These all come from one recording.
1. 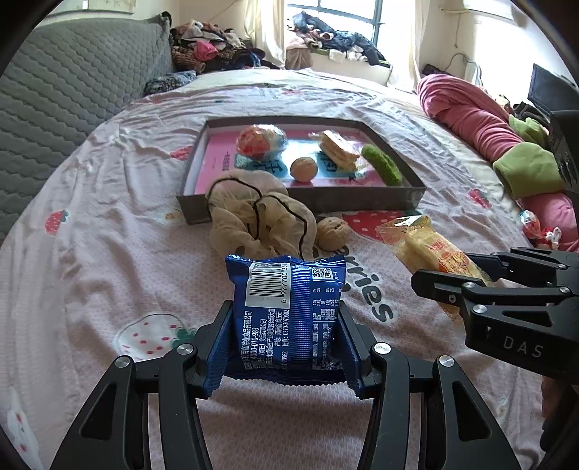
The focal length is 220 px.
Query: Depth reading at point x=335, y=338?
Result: approx. 99 mm
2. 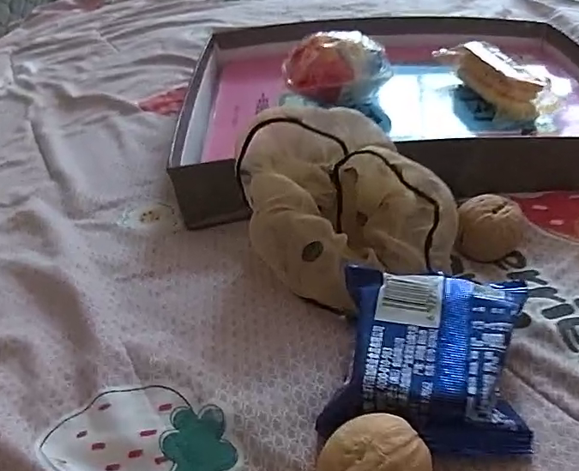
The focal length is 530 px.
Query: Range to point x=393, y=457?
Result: approx. 138 mm
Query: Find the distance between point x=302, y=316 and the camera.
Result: approx. 211 mm
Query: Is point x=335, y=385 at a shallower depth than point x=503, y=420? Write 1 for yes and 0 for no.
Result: 0
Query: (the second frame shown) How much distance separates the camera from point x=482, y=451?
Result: approx. 149 mm
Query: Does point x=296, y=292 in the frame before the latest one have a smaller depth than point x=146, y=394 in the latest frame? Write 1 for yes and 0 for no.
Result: 1
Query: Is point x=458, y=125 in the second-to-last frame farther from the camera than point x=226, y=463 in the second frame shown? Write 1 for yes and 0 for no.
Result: 1
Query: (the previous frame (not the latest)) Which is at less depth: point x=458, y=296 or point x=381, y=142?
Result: point x=458, y=296
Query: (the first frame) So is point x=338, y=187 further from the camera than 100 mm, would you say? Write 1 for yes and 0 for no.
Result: 1
